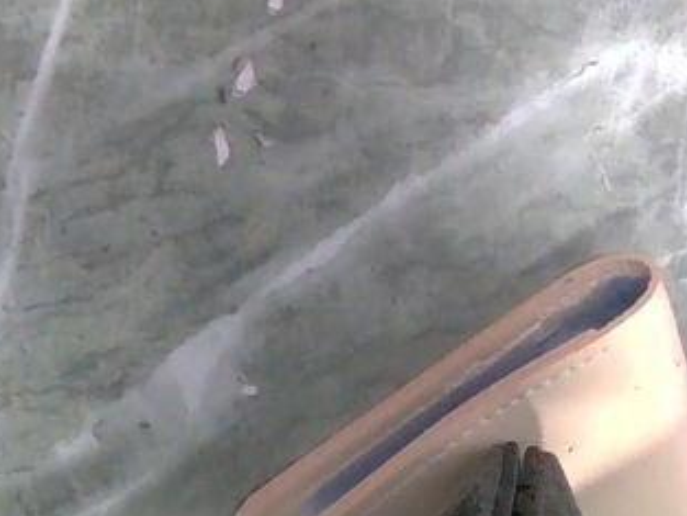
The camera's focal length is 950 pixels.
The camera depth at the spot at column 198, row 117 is 12 cm.
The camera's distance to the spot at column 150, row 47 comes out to 12 cm.
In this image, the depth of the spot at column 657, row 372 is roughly 15 cm.
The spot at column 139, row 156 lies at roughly 12 cm from the camera.
